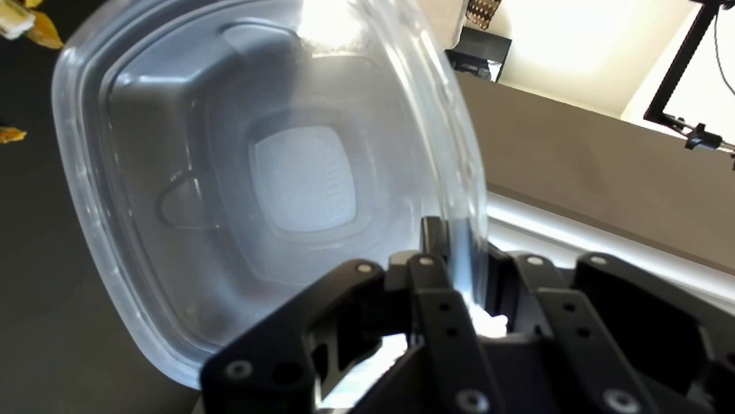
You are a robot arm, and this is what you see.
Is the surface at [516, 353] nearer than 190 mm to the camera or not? Yes.
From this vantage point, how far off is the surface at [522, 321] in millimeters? Around 97 mm.
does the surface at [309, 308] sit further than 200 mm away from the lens No.
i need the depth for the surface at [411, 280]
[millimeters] Around 118 mm.
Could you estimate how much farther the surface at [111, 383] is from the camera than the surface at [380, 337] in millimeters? Around 205 mm.
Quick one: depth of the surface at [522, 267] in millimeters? Around 123 mm.
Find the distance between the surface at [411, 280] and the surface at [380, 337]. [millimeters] Around 21 mm.
